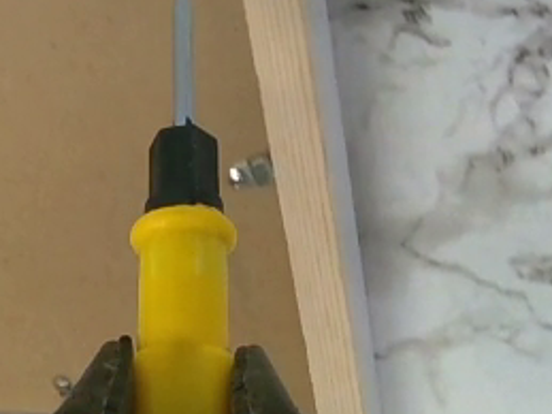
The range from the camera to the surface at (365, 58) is 23.4 centimeters.
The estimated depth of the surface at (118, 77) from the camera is 23.2 centimeters.
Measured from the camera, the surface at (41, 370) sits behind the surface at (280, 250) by 4.6 centimeters.
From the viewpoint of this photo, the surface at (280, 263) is 24.6 centimeters away.
